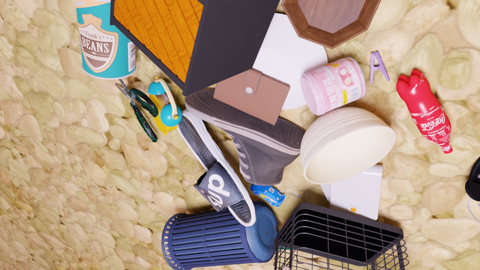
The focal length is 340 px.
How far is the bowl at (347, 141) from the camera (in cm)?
55.2
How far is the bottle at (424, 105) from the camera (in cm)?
50.9
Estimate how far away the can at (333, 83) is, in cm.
51.4
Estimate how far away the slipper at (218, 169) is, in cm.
67.5
